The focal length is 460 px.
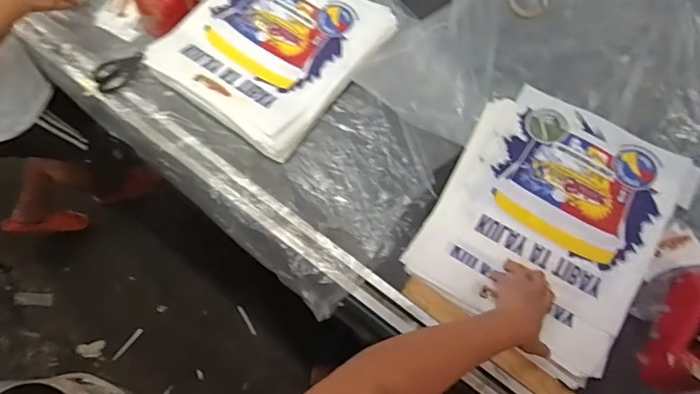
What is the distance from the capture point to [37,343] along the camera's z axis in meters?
1.58

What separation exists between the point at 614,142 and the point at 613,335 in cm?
33.9

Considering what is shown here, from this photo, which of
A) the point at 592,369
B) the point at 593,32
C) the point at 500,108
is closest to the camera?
the point at 592,369

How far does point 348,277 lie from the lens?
0.76 m

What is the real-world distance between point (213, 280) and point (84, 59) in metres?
0.86

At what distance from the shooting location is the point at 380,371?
0.44m

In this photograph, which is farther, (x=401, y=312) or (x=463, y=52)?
(x=463, y=52)

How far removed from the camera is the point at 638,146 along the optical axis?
2.633ft

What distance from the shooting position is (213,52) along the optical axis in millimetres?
915

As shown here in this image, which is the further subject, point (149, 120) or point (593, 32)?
point (593, 32)

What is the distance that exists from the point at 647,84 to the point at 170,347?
1.52 meters

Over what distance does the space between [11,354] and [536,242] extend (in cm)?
169.7

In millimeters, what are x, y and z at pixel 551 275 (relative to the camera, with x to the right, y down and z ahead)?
(329, 129, 741)

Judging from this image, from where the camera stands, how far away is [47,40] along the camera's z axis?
933 millimetres

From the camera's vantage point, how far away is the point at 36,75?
3.304ft

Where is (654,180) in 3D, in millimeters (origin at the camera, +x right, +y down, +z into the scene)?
(525, -29, 782)

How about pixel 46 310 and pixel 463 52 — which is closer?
pixel 463 52

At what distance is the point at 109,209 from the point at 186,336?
0.56m

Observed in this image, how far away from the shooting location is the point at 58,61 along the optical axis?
0.93 metres

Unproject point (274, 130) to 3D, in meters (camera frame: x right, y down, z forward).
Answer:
(-0.137, -0.120, 0.833)

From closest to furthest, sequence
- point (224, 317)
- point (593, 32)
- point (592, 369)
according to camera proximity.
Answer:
point (592, 369)
point (593, 32)
point (224, 317)

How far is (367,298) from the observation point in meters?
0.74

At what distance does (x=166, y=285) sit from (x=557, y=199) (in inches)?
52.70
